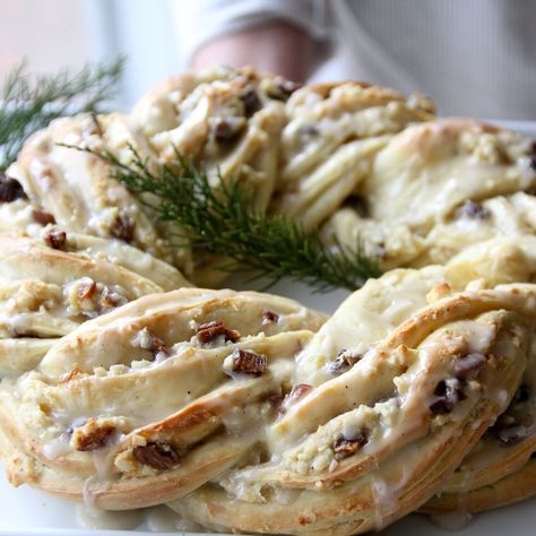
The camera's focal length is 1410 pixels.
- Wider than 2.2 cm? I mean the chopped nut located at (157, 456). True or false?
- False.
- Wider than 8.2 cm? I mean the green pine needle located at (242, 227). True or false?
- False.
- Of the two, the chopped nut located at (157, 456) and the green pine needle located at (242, 227), which one is farther back? Answer in a sentence.
- That would be the green pine needle.
